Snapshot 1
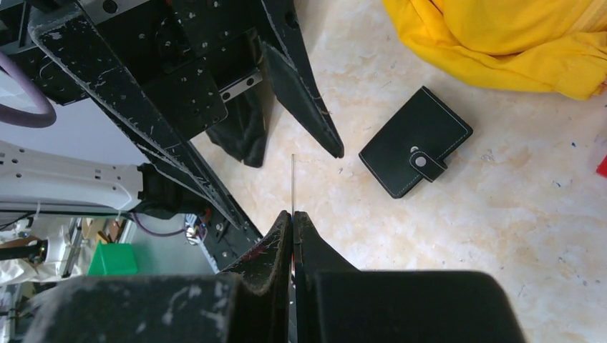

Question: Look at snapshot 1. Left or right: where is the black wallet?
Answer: right

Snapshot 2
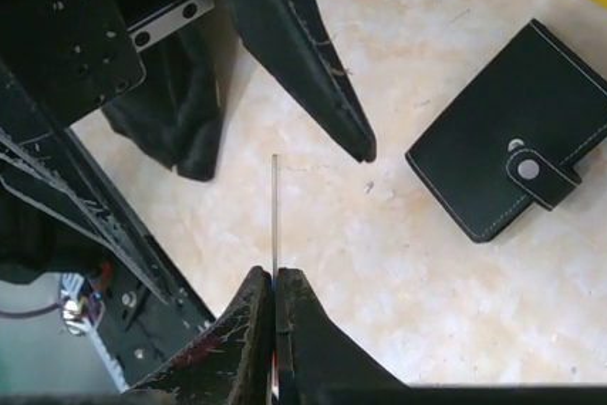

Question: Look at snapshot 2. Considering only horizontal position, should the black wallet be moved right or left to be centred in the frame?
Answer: left

